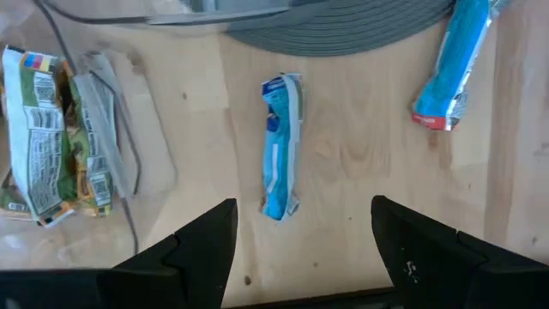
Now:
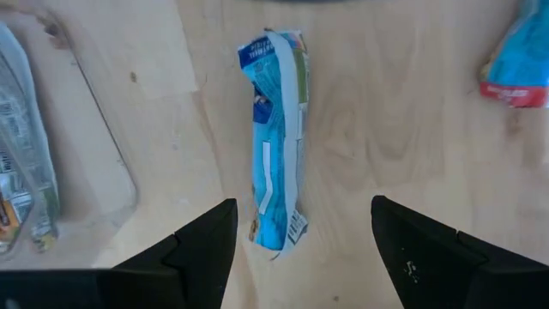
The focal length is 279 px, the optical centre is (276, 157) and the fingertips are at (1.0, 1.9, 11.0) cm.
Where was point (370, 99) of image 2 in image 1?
[343, 120]
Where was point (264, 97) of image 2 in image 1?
[275, 114]
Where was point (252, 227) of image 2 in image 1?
[261, 203]
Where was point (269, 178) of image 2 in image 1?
[276, 169]
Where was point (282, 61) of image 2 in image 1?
[290, 92]
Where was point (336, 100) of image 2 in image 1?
[321, 119]
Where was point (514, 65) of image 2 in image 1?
[427, 103]
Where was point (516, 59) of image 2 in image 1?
[428, 100]
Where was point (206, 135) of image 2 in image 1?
[231, 138]
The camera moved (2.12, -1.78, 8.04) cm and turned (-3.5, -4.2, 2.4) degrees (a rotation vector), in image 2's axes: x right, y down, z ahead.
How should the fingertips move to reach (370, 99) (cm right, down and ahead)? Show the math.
Same point in image 1: (343, 120)
Lens distortion: small
Without the rotation = (343, 120) rotated by (3.5, 4.2, -2.4) degrees = (364, 98)
Disparity in x = 364 − 370 = -6 px, too small to triangulate
Depth by eye ≈ 16.5 cm
Right of the camera = (x − centre x) × depth / focal length = (370 − 276) × 16.5 / 279 = 5.6 cm
Down from the camera = (y − centre y) × depth / focal length = (99 − 157) × 16.5 / 279 = -3.4 cm
Offset = (right, down, depth) − fingertips = (5.6, -3.4, 16.5) − (1.0, 1.9, 11.0) = (4.6, -5.3, 5.5) cm
Between the fingers? no
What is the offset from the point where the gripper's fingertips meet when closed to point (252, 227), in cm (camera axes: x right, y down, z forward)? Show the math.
Same point in image 1: (261, 203)
Lens distortion: small
Without the rotation = (261, 203) rotated by (3.5, 4.2, -2.4) degrees = (283, 186)
Disparity in y = 186 − 227 = -41 px
Pixels from centre = 186 − 157 = 29 px
Depth = (focal length × move down − pixels from centre × move ahead) / disparity = (279 × (-1.78) − 29 × 8.04) / (-41) = (-496.62 − 233.16) / (-41) = -729.78 / (-41) = 17.8 cm
Right of the camera = (x − centre x) × depth / focal length = (252 − 276) × 17.8 / 279 = -1.5 cm
Down from the camera = (y − centre y) × depth / focal length = (227 − 157) × 17.8 / 279 = 4.5 cm
Offset = (right, down, depth) − fingertips = (-1.5, 4.5, 17.8) − (1.0, 1.9, 11.0) = (-2.5, 2.6, 6.8) cm
Between the fingers? no
